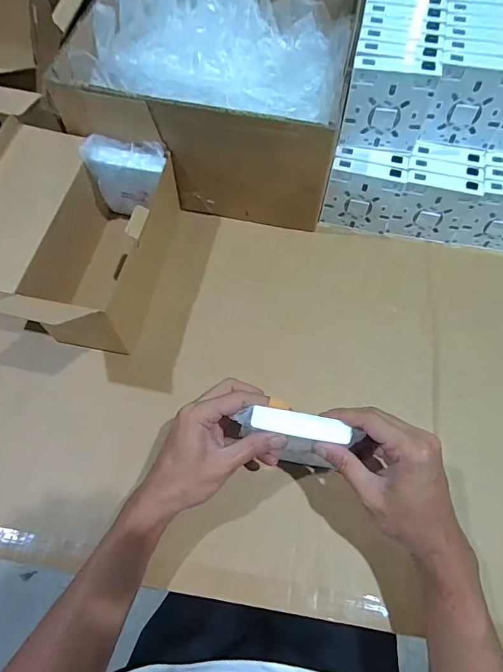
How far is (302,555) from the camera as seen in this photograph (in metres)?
0.372

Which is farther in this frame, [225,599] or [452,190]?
[452,190]

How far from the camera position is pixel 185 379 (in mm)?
456

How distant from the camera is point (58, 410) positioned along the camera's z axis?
17.40 inches

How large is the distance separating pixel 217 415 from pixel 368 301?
0.260 metres

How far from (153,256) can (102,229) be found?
7.3 centimetres

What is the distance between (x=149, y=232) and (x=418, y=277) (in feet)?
1.159

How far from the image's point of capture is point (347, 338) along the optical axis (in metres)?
0.489

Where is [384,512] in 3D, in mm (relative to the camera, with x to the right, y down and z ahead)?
(104, 139, 311)

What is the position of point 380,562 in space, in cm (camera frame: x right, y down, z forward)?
(12.5, 22.0, 37.8)

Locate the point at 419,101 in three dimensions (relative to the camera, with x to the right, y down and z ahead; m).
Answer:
(0.174, -0.240, 0.446)

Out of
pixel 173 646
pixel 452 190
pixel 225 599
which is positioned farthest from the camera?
pixel 452 190

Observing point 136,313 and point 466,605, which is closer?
point 466,605

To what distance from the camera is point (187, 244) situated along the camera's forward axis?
55.1cm

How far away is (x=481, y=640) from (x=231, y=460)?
227 millimetres

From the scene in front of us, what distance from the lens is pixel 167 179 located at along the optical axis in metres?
0.533

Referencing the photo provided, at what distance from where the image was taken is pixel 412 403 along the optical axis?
1.470 ft

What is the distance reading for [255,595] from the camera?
0.360 m

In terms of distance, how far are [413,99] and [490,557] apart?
46.5cm

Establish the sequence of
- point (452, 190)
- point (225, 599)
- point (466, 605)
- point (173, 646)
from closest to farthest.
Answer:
point (466, 605), point (225, 599), point (173, 646), point (452, 190)

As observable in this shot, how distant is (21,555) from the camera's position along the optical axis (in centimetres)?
36.5

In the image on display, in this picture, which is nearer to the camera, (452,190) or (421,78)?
(421,78)

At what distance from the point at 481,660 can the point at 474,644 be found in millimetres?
11
